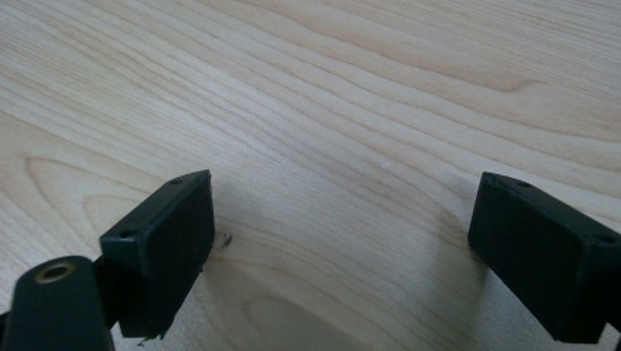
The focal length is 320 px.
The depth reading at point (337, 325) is 4 inches.
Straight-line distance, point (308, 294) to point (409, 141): 3 inches.
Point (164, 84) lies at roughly 5 inches from the camera.
